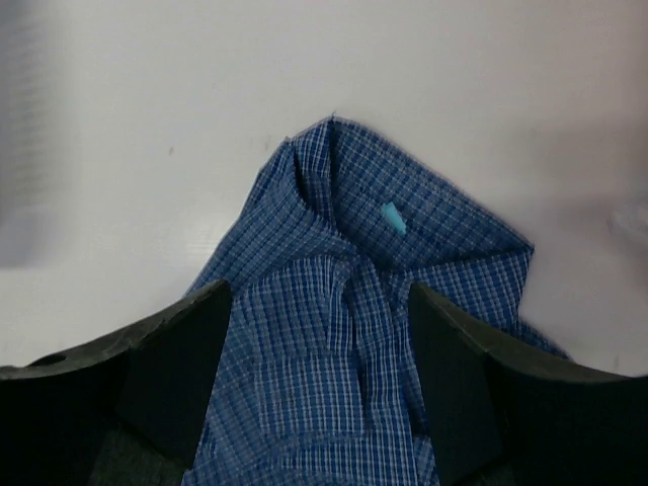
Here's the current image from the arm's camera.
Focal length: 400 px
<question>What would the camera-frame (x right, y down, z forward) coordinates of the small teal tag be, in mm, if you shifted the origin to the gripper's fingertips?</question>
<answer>[44, -37, 119]</answer>
